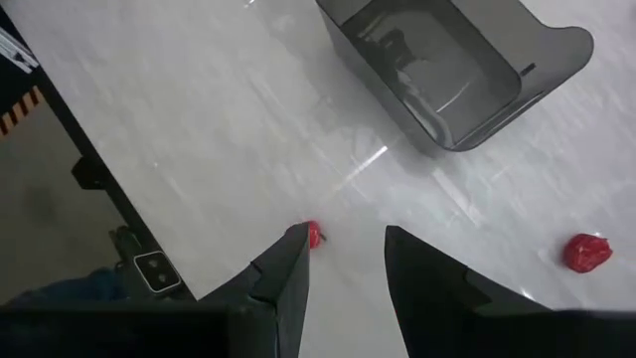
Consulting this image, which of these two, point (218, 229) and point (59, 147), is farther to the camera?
point (59, 147)

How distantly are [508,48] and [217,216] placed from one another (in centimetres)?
33.4

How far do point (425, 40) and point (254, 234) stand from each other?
26.8 centimetres

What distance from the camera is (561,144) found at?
307 mm

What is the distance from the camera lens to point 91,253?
4.083 ft

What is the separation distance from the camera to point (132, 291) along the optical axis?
0.994 ft

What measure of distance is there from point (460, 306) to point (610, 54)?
0.384m

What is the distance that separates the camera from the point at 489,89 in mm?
318

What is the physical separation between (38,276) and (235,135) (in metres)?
1.439

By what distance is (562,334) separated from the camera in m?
0.039

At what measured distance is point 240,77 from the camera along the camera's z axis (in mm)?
358

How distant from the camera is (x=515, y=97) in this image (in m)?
0.312

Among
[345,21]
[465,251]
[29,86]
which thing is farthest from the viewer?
[29,86]

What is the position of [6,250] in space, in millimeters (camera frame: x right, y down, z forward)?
(-1270, 277, 1297)

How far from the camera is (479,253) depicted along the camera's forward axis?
1.008 ft

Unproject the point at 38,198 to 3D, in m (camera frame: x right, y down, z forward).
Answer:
(-1.145, 0.068, 1.299)

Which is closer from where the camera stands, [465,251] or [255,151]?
[465,251]
